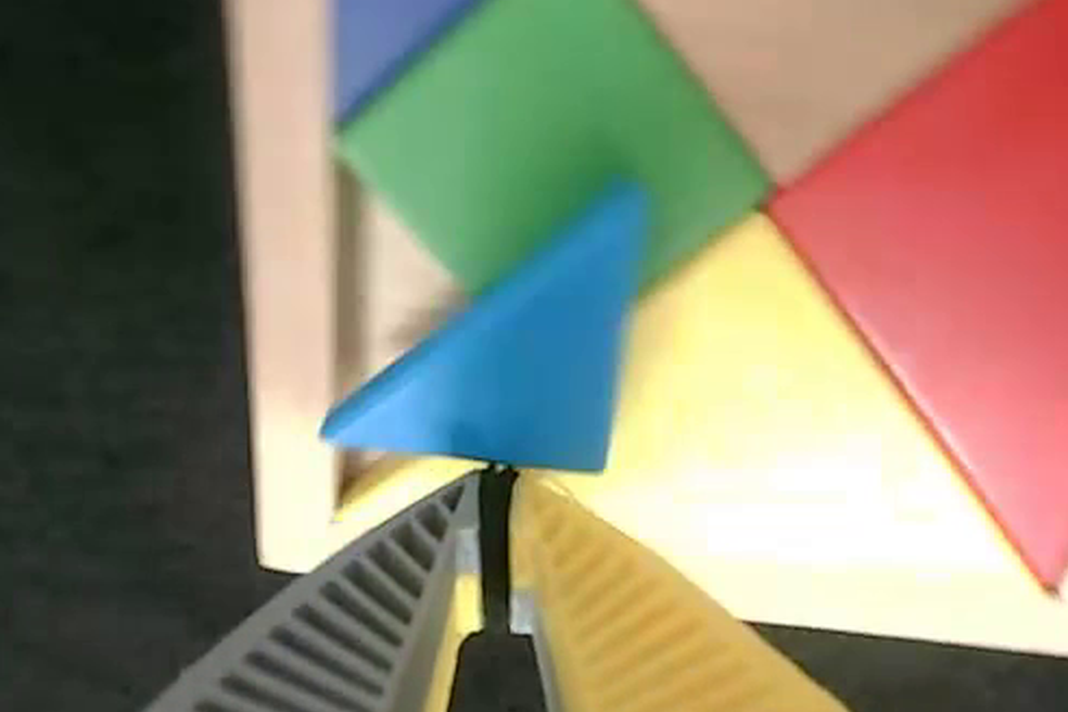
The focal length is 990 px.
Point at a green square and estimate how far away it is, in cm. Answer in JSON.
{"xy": [550, 113], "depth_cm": 11.1}
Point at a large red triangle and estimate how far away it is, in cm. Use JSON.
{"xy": [1025, 213], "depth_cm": 11.4}
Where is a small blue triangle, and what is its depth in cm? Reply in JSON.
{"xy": [515, 354], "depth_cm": 11.4}
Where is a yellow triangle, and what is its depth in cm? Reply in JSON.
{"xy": [743, 409], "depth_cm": 12.7}
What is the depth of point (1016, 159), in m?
0.11
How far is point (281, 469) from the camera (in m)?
0.13
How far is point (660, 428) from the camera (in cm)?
12.9
